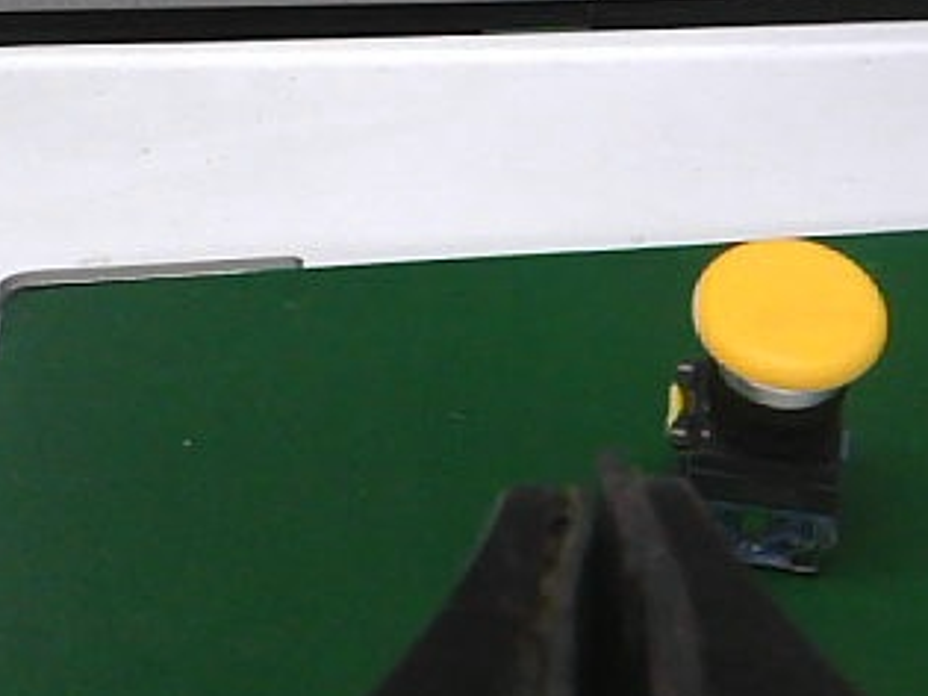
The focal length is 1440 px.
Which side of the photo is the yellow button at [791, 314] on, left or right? right
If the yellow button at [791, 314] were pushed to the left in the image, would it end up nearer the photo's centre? yes
